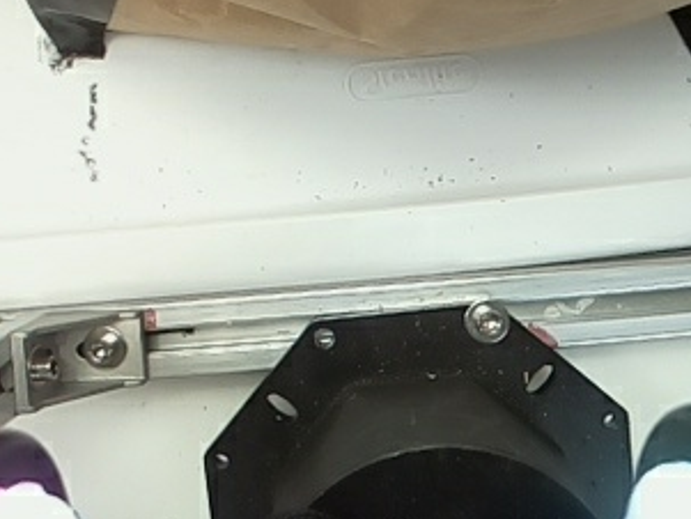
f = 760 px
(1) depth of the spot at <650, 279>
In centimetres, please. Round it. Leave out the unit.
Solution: 29
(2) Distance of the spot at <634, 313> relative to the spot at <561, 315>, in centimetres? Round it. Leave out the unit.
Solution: 3
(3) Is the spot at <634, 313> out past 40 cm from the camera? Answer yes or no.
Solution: no
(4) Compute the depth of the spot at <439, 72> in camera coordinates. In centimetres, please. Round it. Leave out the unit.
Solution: 28
